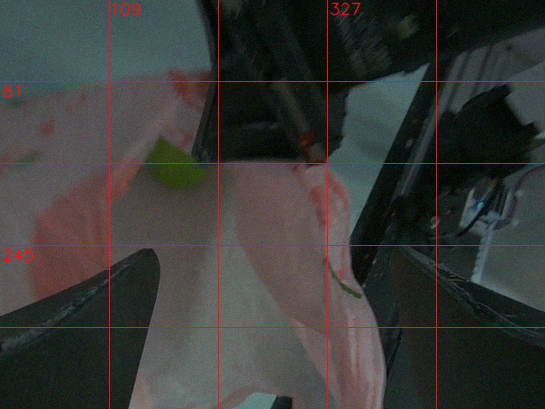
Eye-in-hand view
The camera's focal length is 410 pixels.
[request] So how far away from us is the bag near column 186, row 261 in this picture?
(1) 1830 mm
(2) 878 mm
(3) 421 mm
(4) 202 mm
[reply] 3
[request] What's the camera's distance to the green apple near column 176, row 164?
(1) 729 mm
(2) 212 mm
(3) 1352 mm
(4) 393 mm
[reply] 4
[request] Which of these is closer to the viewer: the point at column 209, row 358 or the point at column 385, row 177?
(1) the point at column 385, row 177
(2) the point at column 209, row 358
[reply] 2
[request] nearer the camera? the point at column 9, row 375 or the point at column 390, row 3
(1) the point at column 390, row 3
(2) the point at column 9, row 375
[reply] 2
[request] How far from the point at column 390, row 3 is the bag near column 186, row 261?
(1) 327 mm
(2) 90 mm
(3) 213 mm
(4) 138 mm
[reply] 1
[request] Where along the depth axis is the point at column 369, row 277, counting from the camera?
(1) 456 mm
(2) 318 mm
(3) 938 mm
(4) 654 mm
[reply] 1
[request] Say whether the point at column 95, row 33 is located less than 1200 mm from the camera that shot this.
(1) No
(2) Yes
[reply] 2
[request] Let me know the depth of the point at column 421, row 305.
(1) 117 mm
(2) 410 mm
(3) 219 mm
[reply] 1
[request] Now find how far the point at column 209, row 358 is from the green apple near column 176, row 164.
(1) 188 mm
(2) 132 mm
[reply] 1
